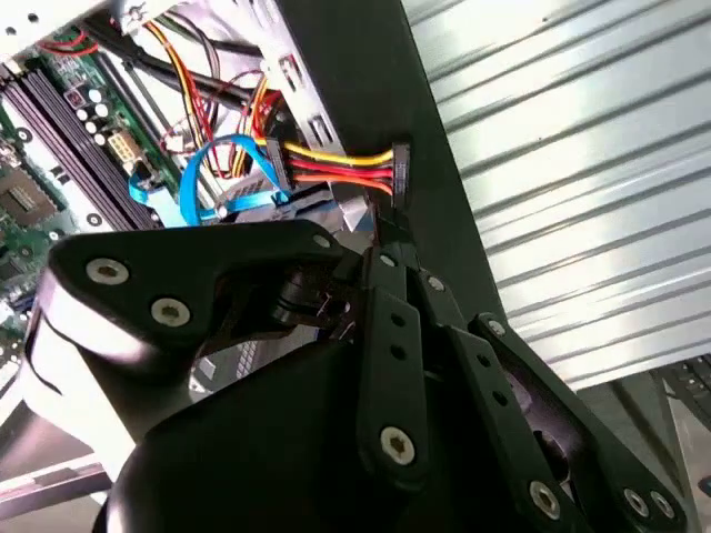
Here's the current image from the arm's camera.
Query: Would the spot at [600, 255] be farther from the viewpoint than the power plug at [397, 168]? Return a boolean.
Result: True
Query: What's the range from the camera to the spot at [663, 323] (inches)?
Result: 16.7 in
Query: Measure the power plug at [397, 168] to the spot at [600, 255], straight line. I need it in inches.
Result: 12.1 in
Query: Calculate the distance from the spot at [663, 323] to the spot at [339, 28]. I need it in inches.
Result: 17.2 in
